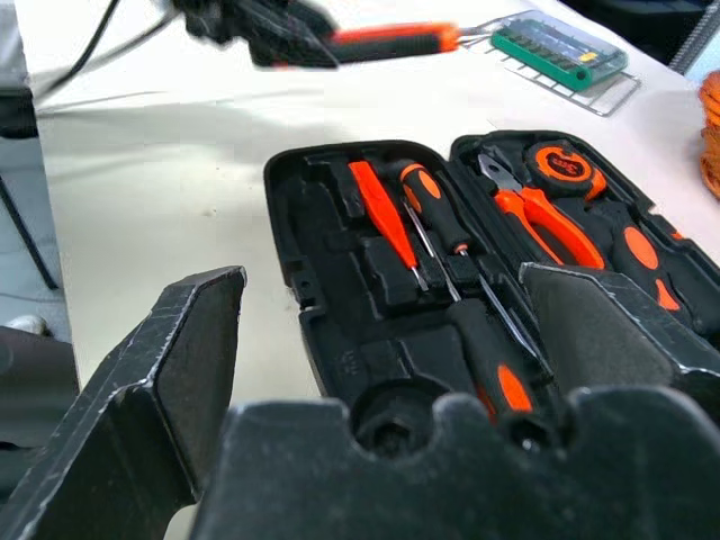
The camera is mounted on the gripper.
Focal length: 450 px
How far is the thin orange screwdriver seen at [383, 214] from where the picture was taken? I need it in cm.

28.2 centimetres, roughly.

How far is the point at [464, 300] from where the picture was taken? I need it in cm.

24.3 centimetres, roughly.

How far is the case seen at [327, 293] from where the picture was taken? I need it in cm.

24.4 centimetres, roughly.

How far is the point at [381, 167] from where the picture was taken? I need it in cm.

31.5 centimetres, roughly.

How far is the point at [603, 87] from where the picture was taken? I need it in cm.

51.6 centimetres, roughly.

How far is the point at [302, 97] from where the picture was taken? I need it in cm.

39.3 centimetres, roughly.

